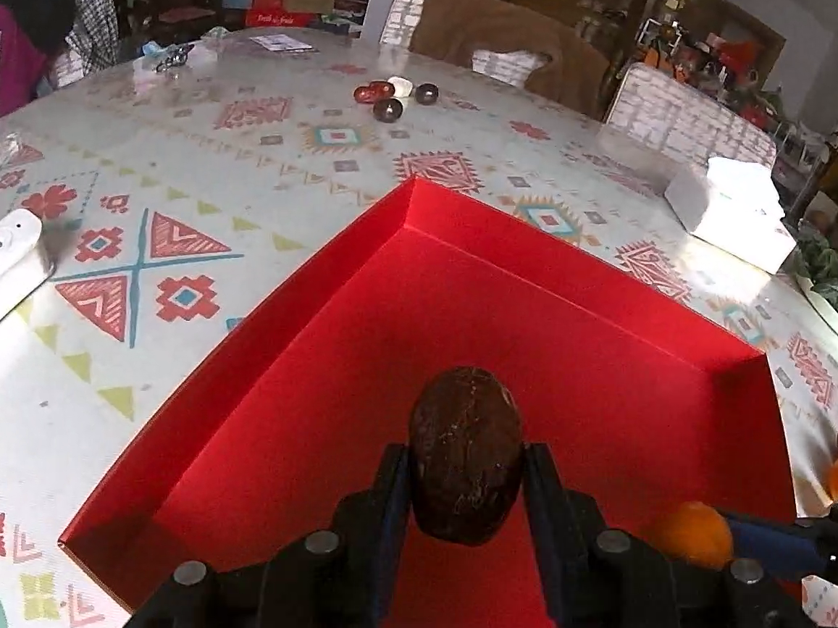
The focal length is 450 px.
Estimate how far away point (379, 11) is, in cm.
198.5
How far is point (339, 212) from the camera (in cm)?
25.2
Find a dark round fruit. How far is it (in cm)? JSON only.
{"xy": [388, 109], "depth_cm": 35.9}
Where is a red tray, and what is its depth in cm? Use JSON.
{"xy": [653, 409], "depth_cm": 21.1}
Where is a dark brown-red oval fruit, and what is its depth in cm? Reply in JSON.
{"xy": [464, 419], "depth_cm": 11.1}
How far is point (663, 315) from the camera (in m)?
0.23
